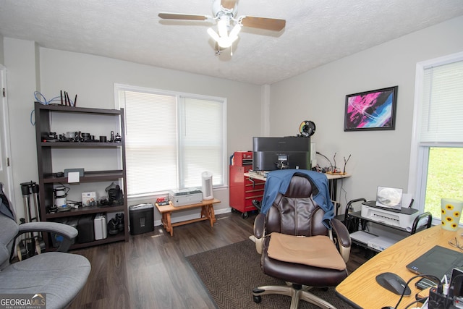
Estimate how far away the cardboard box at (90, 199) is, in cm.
260.5
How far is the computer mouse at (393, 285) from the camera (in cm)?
84.3
